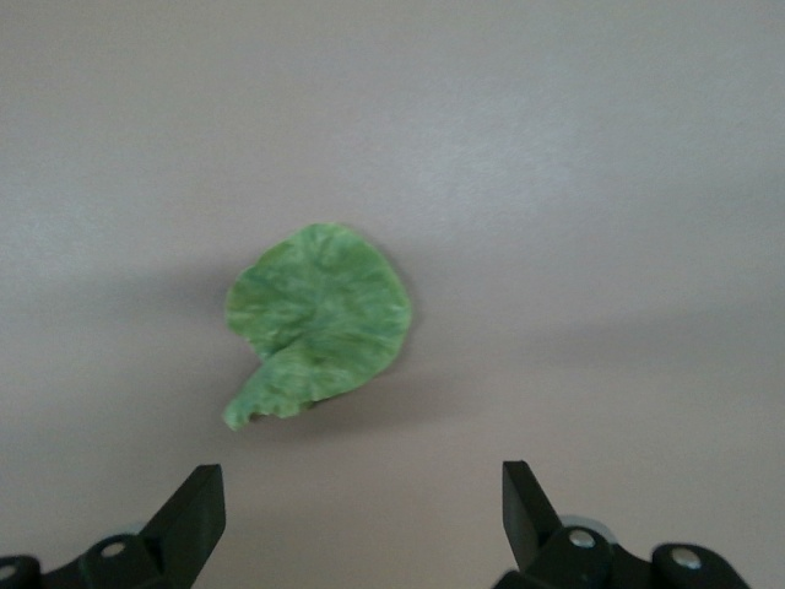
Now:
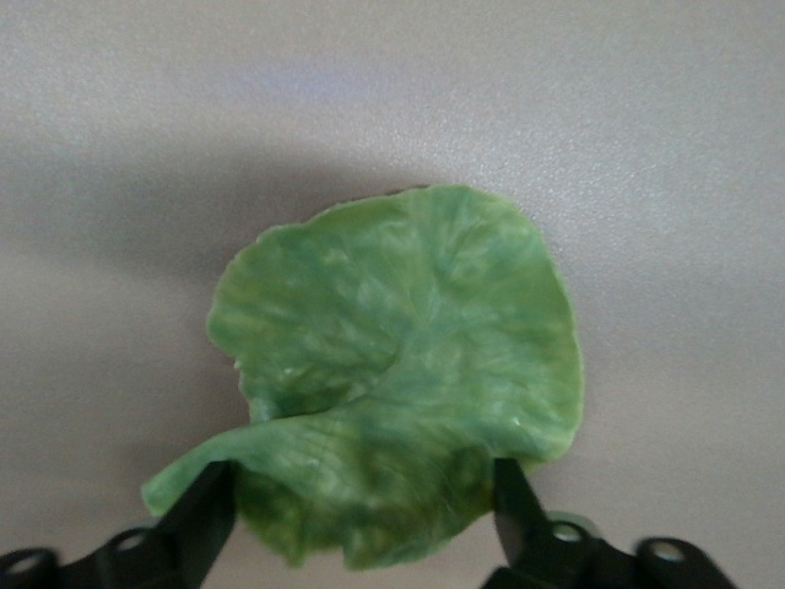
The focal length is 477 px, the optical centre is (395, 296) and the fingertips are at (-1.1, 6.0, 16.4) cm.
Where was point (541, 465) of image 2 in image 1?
[404, 333]
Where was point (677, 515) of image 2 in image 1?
[487, 336]
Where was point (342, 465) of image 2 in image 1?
[302, 359]
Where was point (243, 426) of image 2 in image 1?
[258, 367]
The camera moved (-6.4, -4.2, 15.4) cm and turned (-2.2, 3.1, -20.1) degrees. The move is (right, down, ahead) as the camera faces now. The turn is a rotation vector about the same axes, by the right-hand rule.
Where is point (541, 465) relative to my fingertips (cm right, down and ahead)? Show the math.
Match in image 1: (404, 333)
Lens distortion: small
With the camera's turn undone = (404, 333) rotated by (2.2, -3.1, 20.1) degrees = (369, 311)
Parallax in x = 369 − 541 = -172 px
Pixels from centre = 369 − 395 = -26 px
Depth = (focal length × move right − pixels from centre × move ahead) ÷ parallax = (477 × (-6.4) − (-26) × 15.4) ÷ (-172) = (-3052.8 − (-400.4)) ÷ (-172) = -2652.4 ÷ (-172) = 15.4 cm
Right of the camera = (x − centre x) × depth ÷ focal length = (541 − 395) × 15.4 ÷ 477 = 4.7 cm
Down from the camera = (y − centre y) × depth ÷ focal length = (465 − 296) × 15.4 ÷ 477 = 5.5 cm
From the fingertips = (right, down, depth) − fingertips = (4.7, 5.5, 15.4) − (-1.1, 6.0, 16.4) = (5.8, -0.5, -1.0) cm
If I closed now, would that point be between the fingertips? no
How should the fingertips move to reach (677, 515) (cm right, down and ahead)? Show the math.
Match in image 1: (487, 336)
Lens distortion: small
With the camera's turn undone = (487, 336) rotated by (2.2, -3.1, 20.1) degrees = (445, 342)
Parallax in x = 445 − 677 = -232 px
Pixels from centre = 445 − 395 = 50 px
Depth = (focal length × move right − pixels from centre × move ahead) ÷ parallax = (477 × (-6.4) − 50 × 15.4) ÷ (-232) = (-3052.8 − 770) ÷ (-232) = -3822.8 ÷ (-232) = 16.5 cm
Right of the camera ≈ 9.9 cm
Down from the camera ≈ 7.7 cm
From the fingertips = (right, down, depth) − fingertips = (9.9, 7.7, 16.5) − (-1.1, 6.0, 16.4) = (11.0, 1.7, 0.1) cm
If I closed now, would that point be between the fingertips? no
